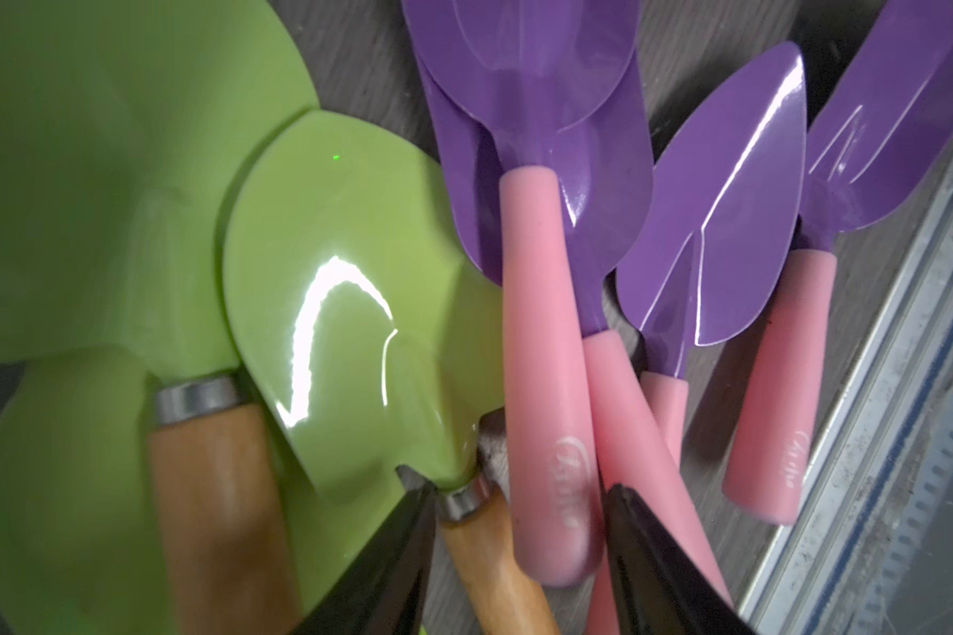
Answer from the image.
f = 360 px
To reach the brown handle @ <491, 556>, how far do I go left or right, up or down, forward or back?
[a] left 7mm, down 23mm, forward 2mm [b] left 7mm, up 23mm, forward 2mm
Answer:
[a] left 7mm, down 23mm, forward 2mm
